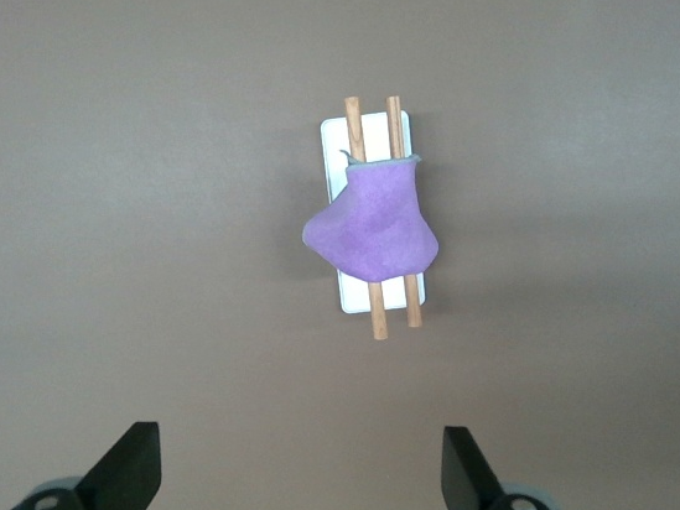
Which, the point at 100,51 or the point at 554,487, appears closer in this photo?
the point at 100,51

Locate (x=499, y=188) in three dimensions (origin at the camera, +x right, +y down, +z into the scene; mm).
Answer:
(198, -82, 599)

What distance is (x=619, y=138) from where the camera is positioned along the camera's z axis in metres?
0.590

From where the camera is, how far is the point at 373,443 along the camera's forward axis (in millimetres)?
641

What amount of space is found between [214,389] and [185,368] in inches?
1.91

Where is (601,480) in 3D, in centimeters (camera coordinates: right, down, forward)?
(35.6, 30.8, 64.2)

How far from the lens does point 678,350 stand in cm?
61.9

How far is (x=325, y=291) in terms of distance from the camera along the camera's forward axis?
0.617 metres

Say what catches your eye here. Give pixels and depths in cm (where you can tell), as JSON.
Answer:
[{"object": "rack", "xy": [336, 142]}, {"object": "towel", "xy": [373, 232], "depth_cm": 46.8}]

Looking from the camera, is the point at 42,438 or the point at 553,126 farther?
the point at 42,438

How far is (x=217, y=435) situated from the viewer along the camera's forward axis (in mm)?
642

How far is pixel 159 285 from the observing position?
0.618 m

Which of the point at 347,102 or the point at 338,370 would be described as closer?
the point at 347,102

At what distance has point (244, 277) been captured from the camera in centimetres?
61.6

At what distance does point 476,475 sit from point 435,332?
51.3 centimetres

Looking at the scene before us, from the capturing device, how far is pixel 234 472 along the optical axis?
64.9 cm

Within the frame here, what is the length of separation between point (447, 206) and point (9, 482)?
0.712 m

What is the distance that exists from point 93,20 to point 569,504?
87.9 centimetres
